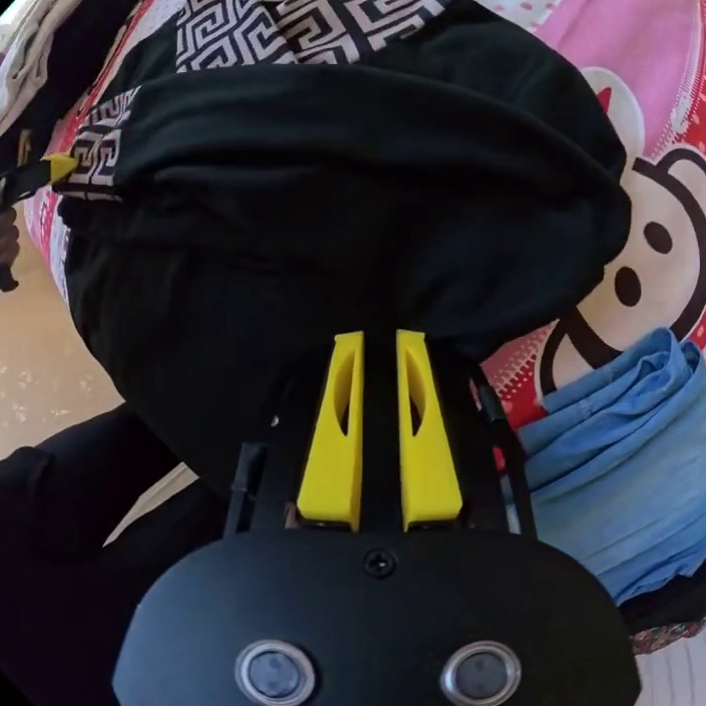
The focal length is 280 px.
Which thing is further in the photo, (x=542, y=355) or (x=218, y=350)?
(x=218, y=350)

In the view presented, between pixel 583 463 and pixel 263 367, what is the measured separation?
0.679ft

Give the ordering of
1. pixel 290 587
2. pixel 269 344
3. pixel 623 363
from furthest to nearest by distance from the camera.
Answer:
pixel 269 344 > pixel 623 363 > pixel 290 587

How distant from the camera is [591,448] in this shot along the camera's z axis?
0.113 m

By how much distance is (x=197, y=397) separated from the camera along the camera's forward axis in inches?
8.16

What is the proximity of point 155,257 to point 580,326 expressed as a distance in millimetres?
286

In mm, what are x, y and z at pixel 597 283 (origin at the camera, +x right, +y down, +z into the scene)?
(127, -36, 109)

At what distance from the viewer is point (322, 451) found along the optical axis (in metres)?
0.074

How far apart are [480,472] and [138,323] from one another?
0.262m

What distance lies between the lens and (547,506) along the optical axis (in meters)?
0.137

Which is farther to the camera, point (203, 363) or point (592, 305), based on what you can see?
point (203, 363)

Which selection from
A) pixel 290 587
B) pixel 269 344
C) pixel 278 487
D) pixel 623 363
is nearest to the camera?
pixel 290 587

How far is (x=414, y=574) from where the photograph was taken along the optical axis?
0.139 feet

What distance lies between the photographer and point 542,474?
0.131 metres

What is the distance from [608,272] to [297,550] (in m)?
0.176

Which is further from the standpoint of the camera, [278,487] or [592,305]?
[592,305]

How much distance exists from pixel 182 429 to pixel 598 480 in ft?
1.053

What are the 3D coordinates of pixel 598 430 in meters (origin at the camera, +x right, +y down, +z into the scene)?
(0.132, 0.044, 0.113)

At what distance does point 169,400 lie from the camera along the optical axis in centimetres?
21.8

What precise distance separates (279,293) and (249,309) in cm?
2.5

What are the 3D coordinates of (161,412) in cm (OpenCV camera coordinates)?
(-17.8, 5.5, 22.7)

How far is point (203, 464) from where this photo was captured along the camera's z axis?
0.757ft

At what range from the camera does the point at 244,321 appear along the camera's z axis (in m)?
0.178
